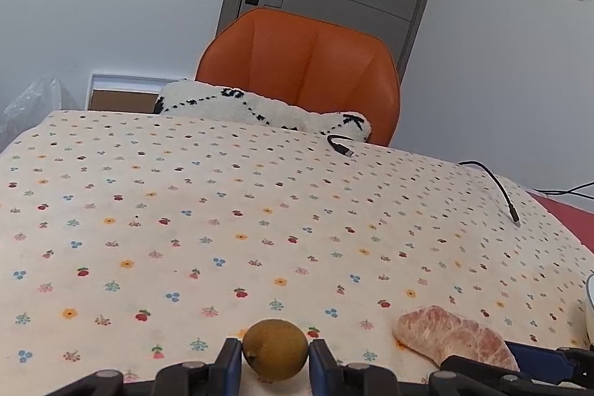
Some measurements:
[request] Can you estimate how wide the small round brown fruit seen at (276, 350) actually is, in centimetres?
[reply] 2.6
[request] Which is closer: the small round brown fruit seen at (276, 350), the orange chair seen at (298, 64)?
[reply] small round brown fruit
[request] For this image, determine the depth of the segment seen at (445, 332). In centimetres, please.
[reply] 20.8
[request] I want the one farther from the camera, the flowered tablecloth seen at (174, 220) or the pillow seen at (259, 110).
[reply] pillow
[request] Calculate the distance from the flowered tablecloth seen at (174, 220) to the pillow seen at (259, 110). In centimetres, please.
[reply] 62.9
